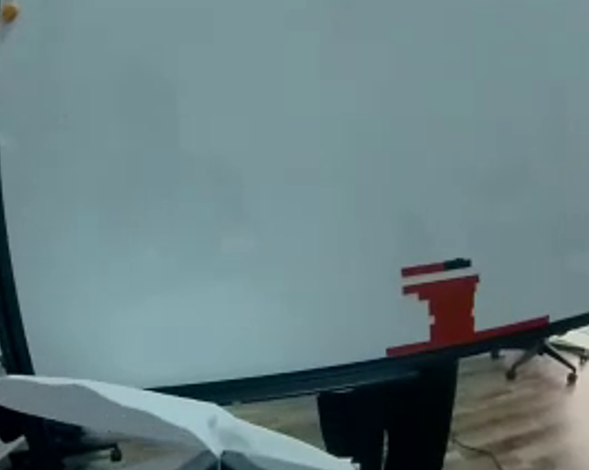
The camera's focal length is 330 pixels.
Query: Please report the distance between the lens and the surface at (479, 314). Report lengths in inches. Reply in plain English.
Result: Approximately 15.9 inches.
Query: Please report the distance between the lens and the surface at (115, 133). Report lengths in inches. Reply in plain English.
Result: Approximately 13.9 inches.
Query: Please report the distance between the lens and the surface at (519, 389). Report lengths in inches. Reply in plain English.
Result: Approximately 72.4 inches.
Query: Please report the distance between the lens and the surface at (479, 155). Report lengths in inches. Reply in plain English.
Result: Approximately 16.3 inches.
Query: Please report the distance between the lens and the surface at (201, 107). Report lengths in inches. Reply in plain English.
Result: Approximately 14.5 inches.
